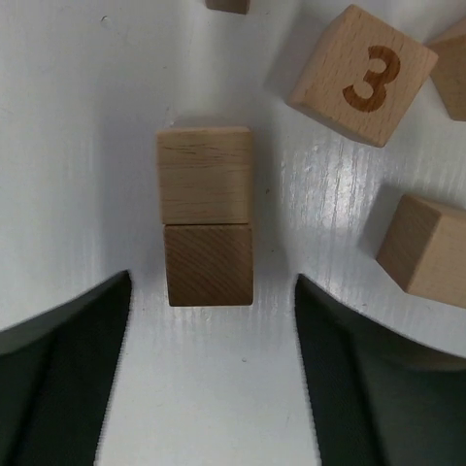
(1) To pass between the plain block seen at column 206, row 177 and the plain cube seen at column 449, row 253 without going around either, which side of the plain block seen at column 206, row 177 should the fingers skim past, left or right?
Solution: right
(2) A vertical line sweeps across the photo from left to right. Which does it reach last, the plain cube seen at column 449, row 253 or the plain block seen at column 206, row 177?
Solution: the plain cube
